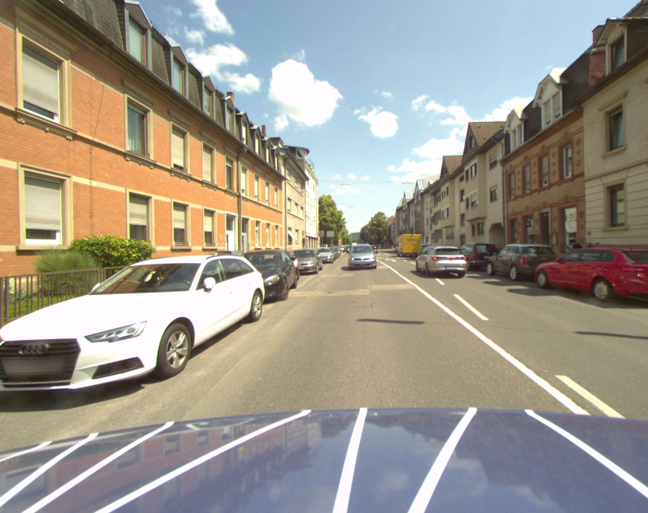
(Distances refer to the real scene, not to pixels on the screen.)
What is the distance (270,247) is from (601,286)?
22490mm

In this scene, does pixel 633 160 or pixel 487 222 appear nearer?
pixel 633 160

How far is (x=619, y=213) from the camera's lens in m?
12.4

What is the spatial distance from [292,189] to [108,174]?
2404 centimetres

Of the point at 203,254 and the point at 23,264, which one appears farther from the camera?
the point at 203,254

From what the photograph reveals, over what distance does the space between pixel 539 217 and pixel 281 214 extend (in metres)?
20.5

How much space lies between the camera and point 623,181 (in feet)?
37.8

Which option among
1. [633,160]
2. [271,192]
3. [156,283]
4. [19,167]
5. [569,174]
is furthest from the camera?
[271,192]

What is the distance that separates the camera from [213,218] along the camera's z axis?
698 inches

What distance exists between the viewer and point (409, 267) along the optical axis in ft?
69.8

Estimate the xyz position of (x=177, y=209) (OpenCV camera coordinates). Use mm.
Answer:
(-6226, -2059, 14967)

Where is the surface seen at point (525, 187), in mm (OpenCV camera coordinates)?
(13593, -4614, 19946)

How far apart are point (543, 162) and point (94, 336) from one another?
21896mm

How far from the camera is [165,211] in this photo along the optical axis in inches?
548

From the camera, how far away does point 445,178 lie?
4028cm

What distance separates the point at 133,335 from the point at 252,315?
3.14 metres

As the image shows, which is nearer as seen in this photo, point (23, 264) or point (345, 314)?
point (345, 314)

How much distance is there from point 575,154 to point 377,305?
14041 mm

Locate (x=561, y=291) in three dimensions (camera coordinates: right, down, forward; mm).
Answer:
(7451, 1109, 9255)

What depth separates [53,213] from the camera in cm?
969

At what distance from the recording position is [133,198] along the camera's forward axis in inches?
483

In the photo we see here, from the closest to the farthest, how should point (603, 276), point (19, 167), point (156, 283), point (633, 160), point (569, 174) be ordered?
point (156, 283) < point (603, 276) < point (19, 167) < point (633, 160) < point (569, 174)

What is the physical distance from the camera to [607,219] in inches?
492
